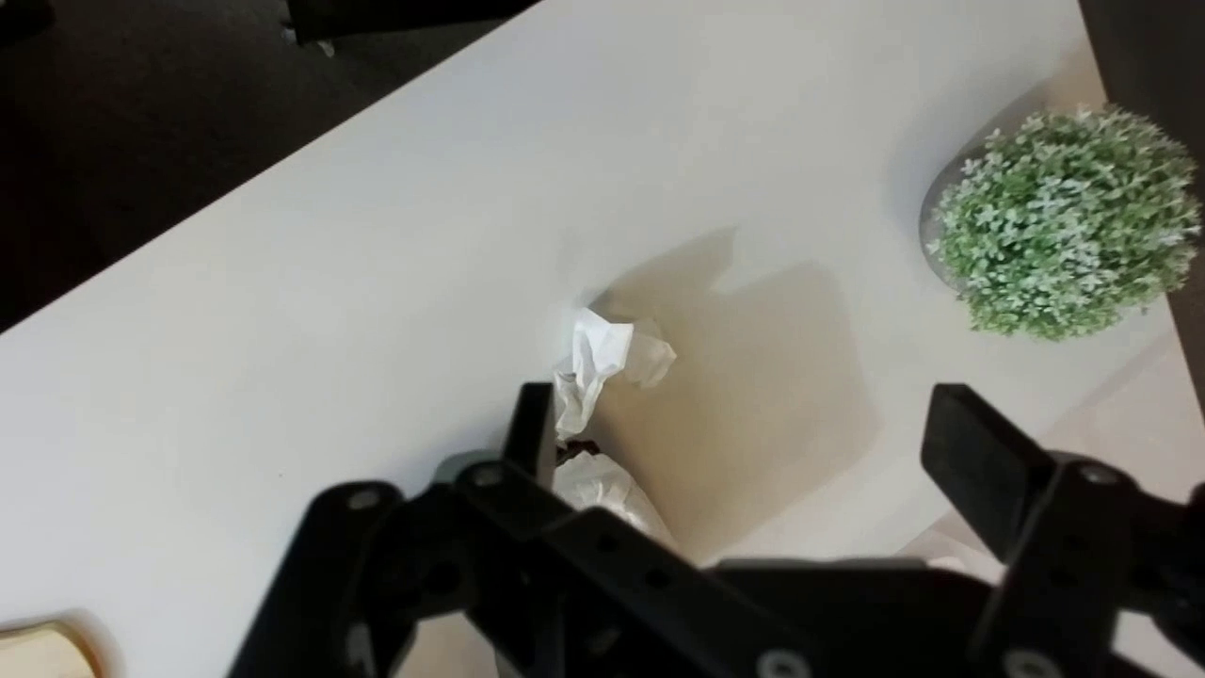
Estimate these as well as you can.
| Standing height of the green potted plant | 12 cm |
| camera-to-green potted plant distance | 33 cm |
